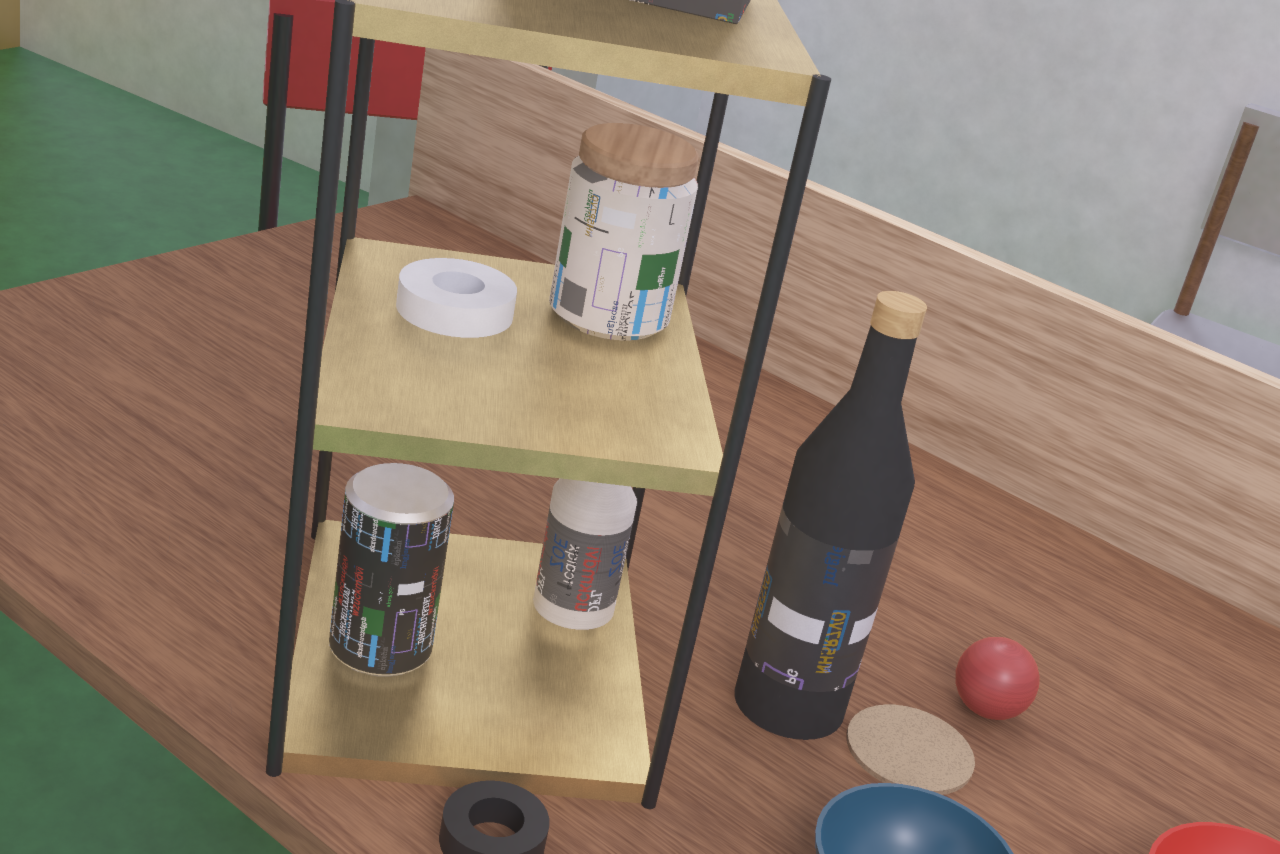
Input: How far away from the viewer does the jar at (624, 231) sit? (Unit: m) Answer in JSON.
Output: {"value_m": 0.944}
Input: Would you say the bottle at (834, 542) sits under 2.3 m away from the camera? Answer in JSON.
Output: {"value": true}
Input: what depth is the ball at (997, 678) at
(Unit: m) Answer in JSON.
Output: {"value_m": 1.079}
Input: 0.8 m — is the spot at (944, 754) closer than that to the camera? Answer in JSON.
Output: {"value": false}
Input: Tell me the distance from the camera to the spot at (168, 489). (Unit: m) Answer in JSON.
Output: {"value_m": 1.178}
